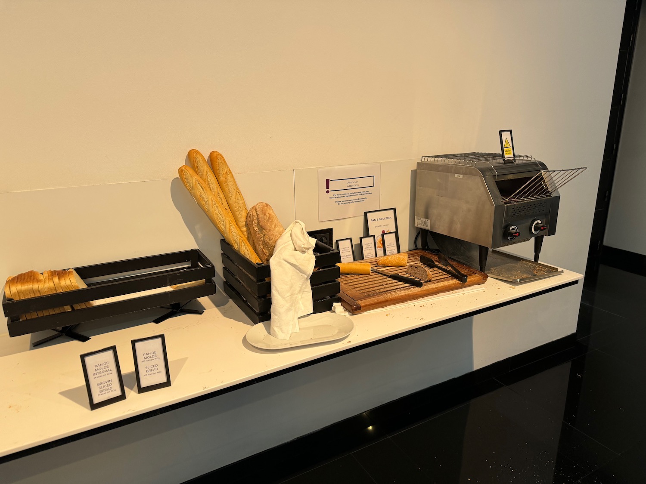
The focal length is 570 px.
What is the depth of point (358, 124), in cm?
180.5
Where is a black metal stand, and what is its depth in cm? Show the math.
Location: (83, 338)
Opposite edges: (32, 344), (203, 309)
Size in pixels = sqrt((203 - 32)^2 + (344 - 309)^2) = 175 px
Actual size ≈ 43.7 cm
Depth = focal length * actual size / size in pixels = 570 * 43.7 / 175 = 142.3 cm
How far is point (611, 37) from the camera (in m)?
2.319
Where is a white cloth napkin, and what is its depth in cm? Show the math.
Location: (291, 279)
Opposite edges: (285, 339), (298, 220)
Size in pixels = sqrt((298 - 285)^2 + (339 - 220)^2) = 120 px
Actual size ≈ 29.0 cm
Depth = focal length * actual size / size in pixels = 570 * 29.0 / 120 = 137.8 cm
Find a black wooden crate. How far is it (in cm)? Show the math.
Location: (259, 281)
Opposite edges: (224, 282), (338, 277)
Size in pixels = sqrt((338 - 224)^2 + (282 - 277)^2) = 114 px
Actual size ≈ 29.4 cm
Depth = focal length * actual size / size in pixels = 570 * 29.4 / 114 = 147.0 cm
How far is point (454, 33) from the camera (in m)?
1.912
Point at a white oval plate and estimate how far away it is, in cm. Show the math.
Location: (305, 334)
Opposite edges: (247, 340), (353, 324)
Size in pixels = sqrt((353 - 247)^2 + (340 - 324)^2) = 107 px
Actual size ≈ 26.3 cm
Depth = focal length * actual size / size in pixels = 570 * 26.3 / 107 = 140.1 cm
